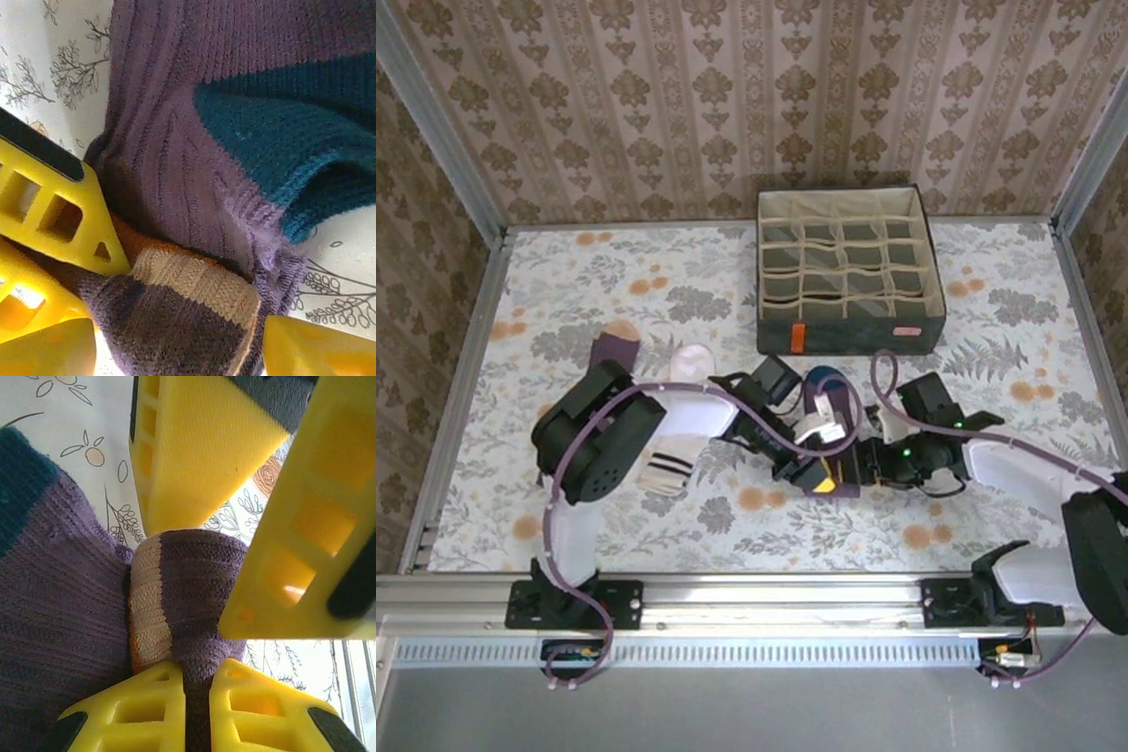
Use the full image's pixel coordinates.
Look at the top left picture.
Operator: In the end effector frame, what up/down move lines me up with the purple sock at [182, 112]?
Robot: Up by 2.0 inches
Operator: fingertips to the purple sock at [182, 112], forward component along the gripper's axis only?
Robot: 1.1 inches
